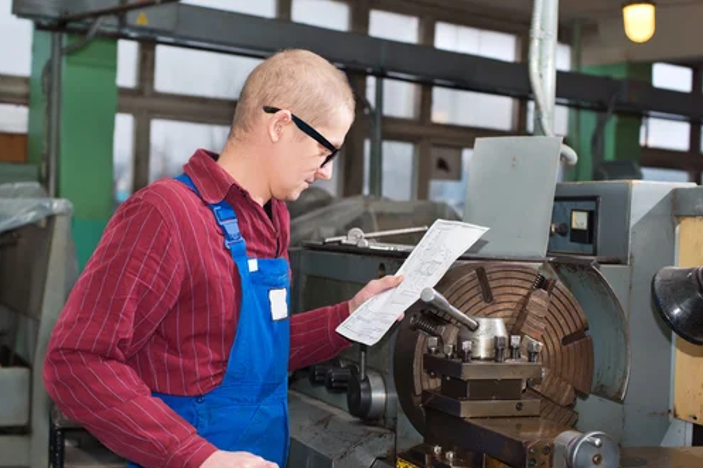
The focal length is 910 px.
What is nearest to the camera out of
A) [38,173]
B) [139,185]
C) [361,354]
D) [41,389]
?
[361,354]

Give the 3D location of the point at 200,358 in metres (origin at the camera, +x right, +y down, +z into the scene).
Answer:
(-0.20, 0.16, 1.17)

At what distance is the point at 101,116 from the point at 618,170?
3030 millimetres

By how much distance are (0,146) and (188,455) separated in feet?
13.9

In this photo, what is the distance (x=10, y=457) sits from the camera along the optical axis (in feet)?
8.69

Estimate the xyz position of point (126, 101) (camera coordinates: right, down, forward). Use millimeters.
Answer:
(-1305, -771, 5233)

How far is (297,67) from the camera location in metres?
1.21

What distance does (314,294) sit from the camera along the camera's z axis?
1993mm

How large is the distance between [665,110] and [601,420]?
186 inches

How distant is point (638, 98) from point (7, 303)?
4079 millimetres

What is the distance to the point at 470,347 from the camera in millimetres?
1208

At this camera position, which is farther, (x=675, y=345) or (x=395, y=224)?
(x=395, y=224)

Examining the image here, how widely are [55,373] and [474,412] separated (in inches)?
20.7

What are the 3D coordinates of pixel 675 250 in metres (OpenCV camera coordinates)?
(0.60, 0.03, 1.69)

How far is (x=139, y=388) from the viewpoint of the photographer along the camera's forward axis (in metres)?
1.06

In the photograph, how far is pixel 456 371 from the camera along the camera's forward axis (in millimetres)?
1194

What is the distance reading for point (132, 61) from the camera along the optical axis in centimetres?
530

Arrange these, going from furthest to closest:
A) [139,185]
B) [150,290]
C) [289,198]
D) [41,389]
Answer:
[139,185] > [41,389] > [289,198] > [150,290]

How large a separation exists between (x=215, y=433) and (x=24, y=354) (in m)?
1.95

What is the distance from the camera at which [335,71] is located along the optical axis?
1.26m

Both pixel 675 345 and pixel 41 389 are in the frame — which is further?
pixel 41 389

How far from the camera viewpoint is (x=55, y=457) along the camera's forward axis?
2.23 meters

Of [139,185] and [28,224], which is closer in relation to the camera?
[28,224]
